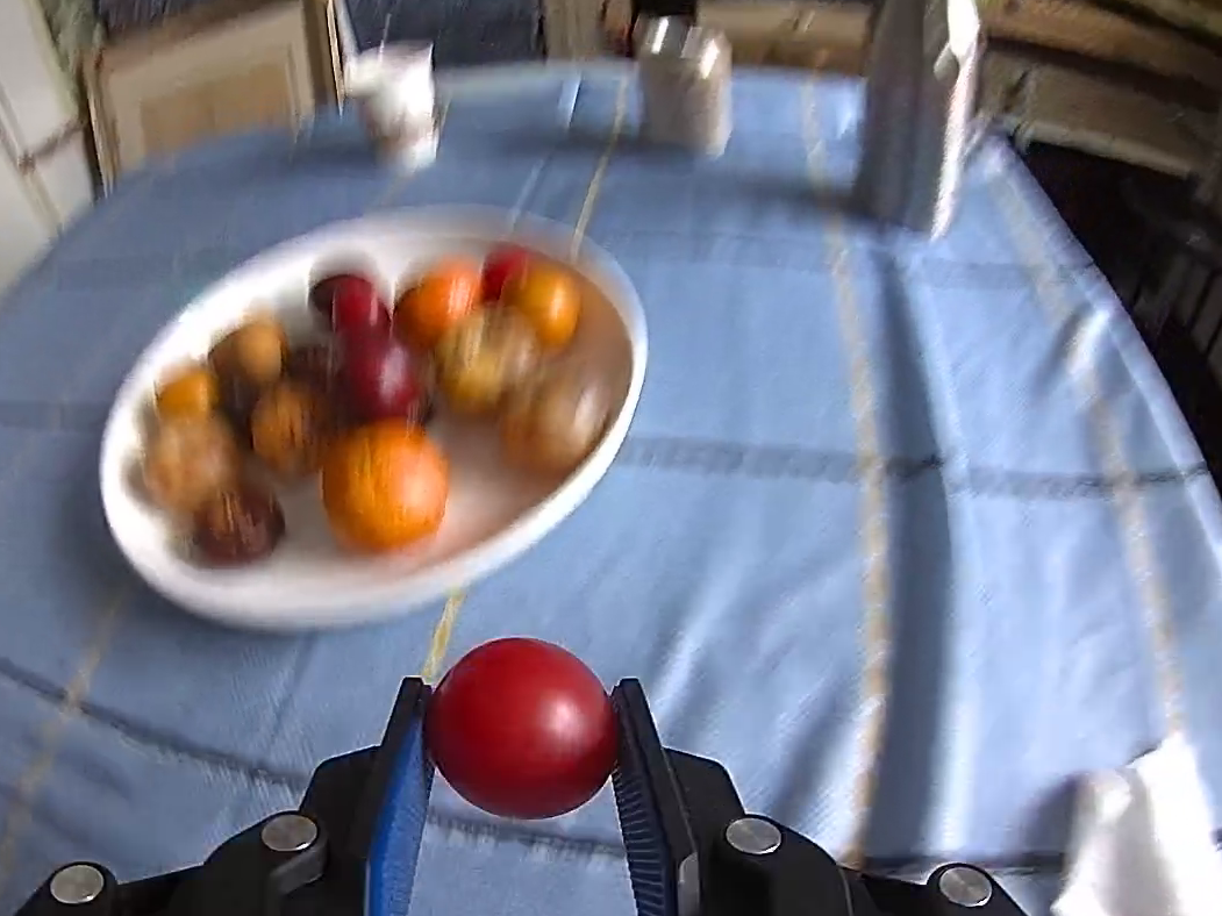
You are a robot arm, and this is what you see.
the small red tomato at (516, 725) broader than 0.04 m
No.
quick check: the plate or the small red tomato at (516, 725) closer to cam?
It looks like the small red tomato is nearer.
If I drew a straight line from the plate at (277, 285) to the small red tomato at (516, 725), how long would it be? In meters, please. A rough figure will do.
I'd say 0.35 m.
